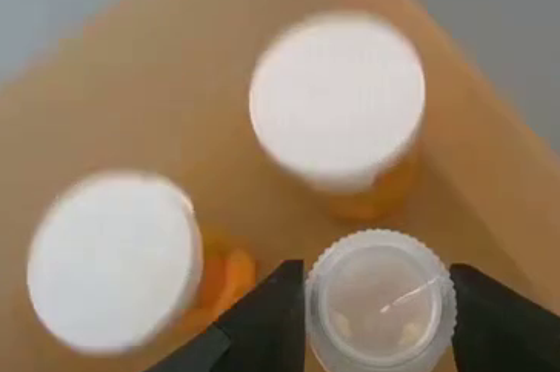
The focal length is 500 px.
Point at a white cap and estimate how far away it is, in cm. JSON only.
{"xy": [116, 254], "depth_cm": 12.8}
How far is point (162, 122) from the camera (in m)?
0.210
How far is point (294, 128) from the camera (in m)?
0.128
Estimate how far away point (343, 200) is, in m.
0.153
